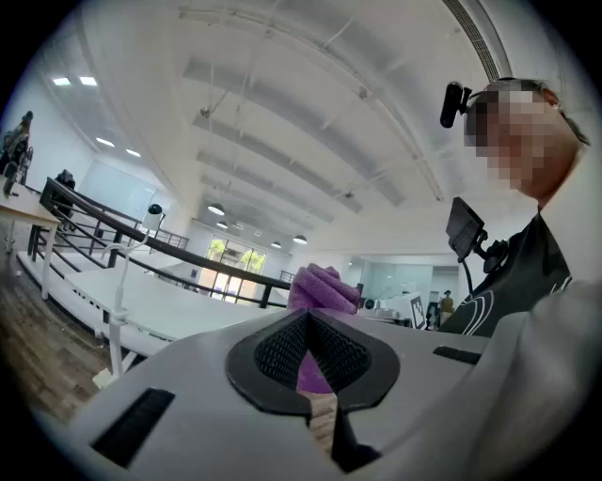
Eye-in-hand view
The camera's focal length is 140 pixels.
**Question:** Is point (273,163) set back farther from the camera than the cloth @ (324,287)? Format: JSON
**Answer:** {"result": true}

